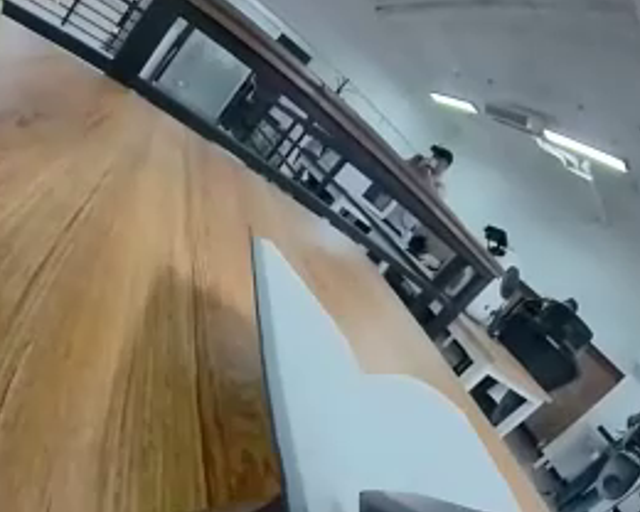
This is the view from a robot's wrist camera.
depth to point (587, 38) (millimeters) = 2888
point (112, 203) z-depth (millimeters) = 267
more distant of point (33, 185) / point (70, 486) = point (33, 185)
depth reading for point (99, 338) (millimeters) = 158
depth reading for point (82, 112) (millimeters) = 376
